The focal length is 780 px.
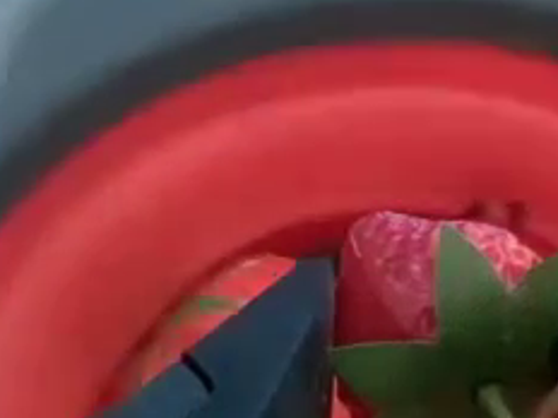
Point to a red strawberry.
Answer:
[405, 272]

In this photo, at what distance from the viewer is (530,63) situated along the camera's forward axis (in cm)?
16.7

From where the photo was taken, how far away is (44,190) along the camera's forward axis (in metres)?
0.156

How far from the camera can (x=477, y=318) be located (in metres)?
0.097

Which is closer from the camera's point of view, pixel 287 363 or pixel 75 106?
pixel 287 363

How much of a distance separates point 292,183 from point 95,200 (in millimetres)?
43

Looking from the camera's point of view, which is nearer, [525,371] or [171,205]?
[525,371]

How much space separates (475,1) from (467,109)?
0.025 meters

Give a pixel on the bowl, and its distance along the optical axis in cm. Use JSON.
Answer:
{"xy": [104, 289], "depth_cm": 16.7}

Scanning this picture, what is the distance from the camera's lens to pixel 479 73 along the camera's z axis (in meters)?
0.172

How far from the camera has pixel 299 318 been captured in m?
0.086

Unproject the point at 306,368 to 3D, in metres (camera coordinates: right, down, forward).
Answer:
(0.003, 0.017, 0.084)

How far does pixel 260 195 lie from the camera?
17.9 cm

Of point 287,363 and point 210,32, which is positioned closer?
point 287,363

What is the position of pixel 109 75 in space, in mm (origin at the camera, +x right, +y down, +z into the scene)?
(-32, -26, 154)

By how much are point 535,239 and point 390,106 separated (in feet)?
0.149

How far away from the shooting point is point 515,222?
17.7 centimetres

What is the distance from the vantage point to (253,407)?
6.8cm
